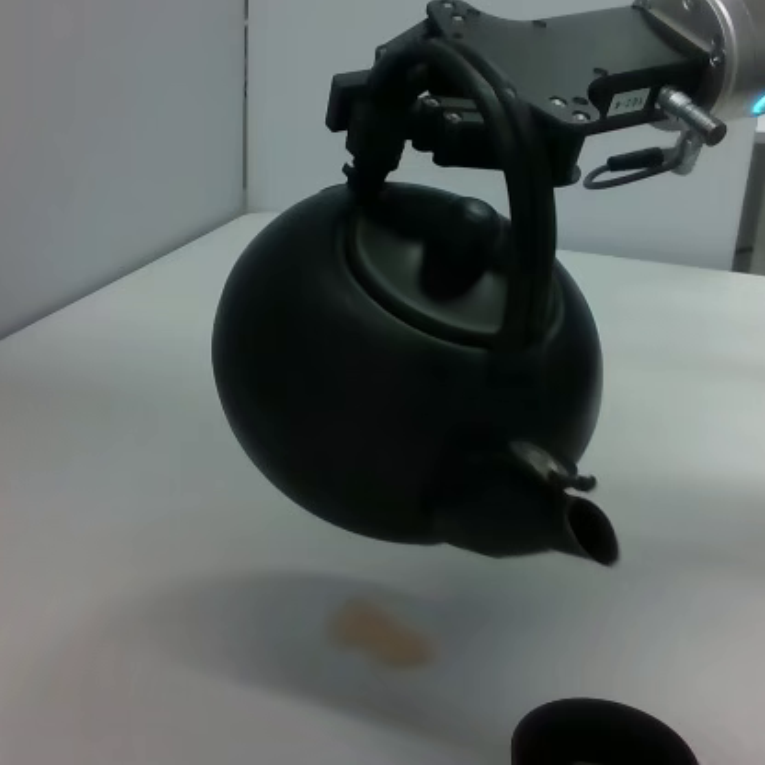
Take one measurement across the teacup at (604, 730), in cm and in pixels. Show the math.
Physical size ~ 4.8 cm
Endpoints: (513, 730), (673, 730)
Size in pixels = 673 - 513 = 160 px
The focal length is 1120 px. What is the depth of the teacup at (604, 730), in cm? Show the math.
Depth = focal length * physical size / size in pixels = 1120 * 4.8 / 160 = 33.6 cm
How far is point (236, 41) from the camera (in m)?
0.904
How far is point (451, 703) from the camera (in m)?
0.377
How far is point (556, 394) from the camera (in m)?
0.329
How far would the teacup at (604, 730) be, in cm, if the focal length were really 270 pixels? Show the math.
Depth = focal length * physical size / size in pixels = 270 * 4.8 / 160 = 8.1 cm
